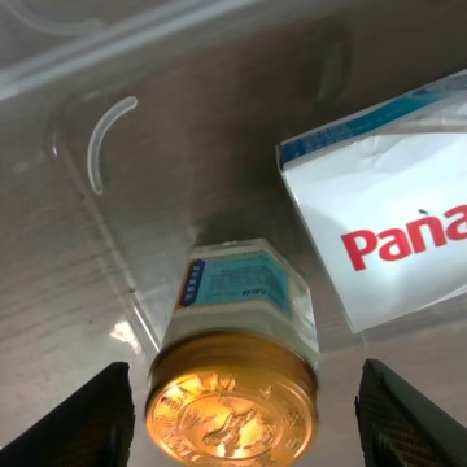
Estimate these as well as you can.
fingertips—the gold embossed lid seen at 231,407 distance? 1.6 cm
